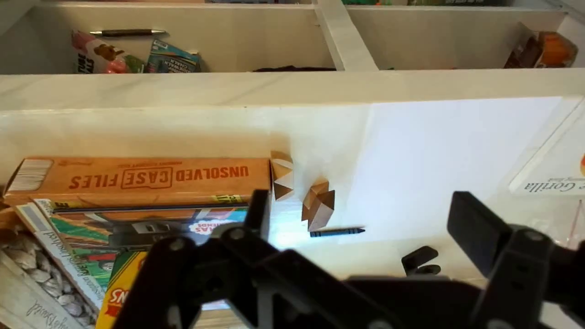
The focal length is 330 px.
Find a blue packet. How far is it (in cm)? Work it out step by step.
Location: (171, 56)
Edges: (149, 56), (198, 56)
Span in the image = 198 - 149 = 49 px
True span ~ 9.2 cm
Depth = focal length * true span / span in the image = 330 * 9.2 / 49 = 62.0 cm
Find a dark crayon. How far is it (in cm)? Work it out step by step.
Location: (337, 232)
Edges: (310, 234), (364, 229)
Span in the image = sqrt((364 - 310)**2 + (234 - 229)**2) = 54 px
True span ~ 8.6 cm
Depth = focal length * true span / span in the image = 330 * 8.6 / 54 = 52.6 cm
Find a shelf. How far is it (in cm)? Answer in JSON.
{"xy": [247, 41], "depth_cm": 69.2}
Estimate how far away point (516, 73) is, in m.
0.399
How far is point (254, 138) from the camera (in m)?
0.361
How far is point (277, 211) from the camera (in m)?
0.463
